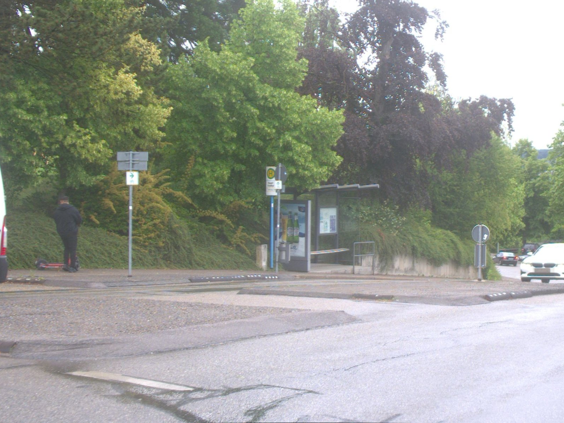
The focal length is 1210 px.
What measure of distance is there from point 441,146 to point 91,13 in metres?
21.8

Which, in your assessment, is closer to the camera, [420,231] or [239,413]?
[239,413]

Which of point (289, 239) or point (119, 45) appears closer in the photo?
point (119, 45)

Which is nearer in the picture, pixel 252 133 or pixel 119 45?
pixel 119 45

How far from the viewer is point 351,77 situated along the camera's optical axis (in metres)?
46.1

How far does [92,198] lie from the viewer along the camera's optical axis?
33237mm

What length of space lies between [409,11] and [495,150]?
11.3m

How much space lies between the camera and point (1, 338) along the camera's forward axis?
11999 millimetres

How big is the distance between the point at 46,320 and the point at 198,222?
2277cm

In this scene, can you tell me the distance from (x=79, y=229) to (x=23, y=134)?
3204mm

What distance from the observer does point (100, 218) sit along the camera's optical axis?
3293 centimetres

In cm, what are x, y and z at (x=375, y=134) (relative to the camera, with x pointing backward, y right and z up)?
(-4407, 340, 279)

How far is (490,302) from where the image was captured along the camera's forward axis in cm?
2028

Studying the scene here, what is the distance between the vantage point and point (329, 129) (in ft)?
125

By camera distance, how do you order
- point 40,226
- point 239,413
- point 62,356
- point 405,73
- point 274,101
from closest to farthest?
point 239,413 → point 62,356 → point 40,226 → point 274,101 → point 405,73

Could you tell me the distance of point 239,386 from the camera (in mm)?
9843

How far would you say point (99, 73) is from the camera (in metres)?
31.6

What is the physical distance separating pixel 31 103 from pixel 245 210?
32.6 ft

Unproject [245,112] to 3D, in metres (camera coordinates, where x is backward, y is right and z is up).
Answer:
(-37.77, -1.15, 3.07)

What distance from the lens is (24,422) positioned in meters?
8.05

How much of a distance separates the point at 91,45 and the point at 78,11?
3006 mm

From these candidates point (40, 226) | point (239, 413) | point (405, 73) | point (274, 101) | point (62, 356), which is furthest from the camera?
point (405, 73)

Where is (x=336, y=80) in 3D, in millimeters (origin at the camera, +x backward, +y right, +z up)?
(-45666, 2048, 4911)
